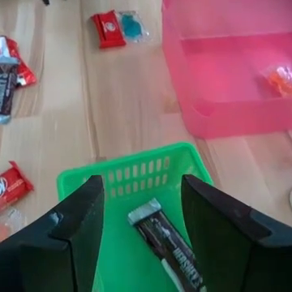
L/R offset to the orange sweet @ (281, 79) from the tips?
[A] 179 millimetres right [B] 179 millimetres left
A
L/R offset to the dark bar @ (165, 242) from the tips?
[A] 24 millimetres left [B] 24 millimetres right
B
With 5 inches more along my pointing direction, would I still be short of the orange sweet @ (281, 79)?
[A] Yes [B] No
A
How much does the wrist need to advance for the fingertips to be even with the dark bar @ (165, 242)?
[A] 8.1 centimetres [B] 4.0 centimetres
A
